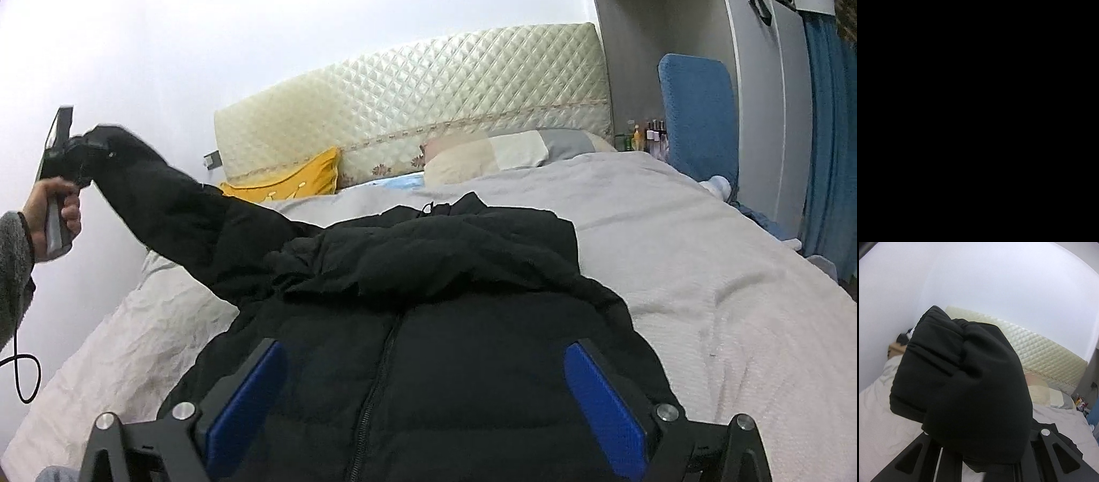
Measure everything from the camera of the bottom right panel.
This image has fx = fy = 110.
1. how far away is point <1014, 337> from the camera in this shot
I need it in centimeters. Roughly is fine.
about 102 centimeters
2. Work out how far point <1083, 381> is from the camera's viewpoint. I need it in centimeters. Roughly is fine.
about 97 centimeters
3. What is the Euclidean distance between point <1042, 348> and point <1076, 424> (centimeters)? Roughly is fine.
about 79 centimeters
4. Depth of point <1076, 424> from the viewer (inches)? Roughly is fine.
about 22 inches
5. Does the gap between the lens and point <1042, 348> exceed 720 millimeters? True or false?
true
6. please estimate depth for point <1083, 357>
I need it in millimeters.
about 962 millimeters
